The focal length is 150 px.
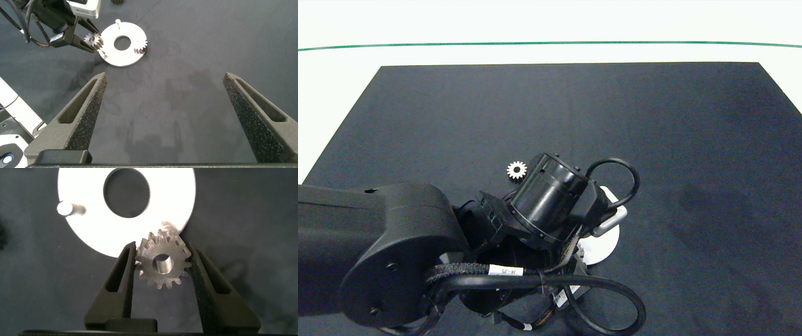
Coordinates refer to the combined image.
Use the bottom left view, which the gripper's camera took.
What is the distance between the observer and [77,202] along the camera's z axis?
0.156m

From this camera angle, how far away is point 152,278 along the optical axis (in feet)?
0.362

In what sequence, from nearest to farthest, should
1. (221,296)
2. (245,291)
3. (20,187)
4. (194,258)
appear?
(221,296) < (194,258) < (20,187) < (245,291)

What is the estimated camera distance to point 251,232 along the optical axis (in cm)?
17.3

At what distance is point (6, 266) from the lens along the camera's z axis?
0.177 metres

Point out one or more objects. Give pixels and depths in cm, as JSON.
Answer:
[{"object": "silvery planetary gear", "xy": [162, 265], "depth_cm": 11.9}, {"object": "white disc", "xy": [179, 196], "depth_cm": 15.6}]

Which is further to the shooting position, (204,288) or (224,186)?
(224,186)

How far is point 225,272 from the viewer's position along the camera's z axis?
18.3 centimetres

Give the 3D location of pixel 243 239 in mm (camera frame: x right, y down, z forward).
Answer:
(110, -14, 175)

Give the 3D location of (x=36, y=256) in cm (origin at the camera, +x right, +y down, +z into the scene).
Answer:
(-13.1, 0.6, 17.5)

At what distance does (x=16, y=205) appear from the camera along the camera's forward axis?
0.162 m

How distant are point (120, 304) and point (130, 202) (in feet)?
0.392

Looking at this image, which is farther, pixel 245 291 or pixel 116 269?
pixel 245 291

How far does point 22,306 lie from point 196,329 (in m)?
0.227

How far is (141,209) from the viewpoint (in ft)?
0.532

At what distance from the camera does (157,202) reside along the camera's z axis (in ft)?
0.516

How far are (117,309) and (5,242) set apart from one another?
7.27 inches

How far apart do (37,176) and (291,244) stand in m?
0.293
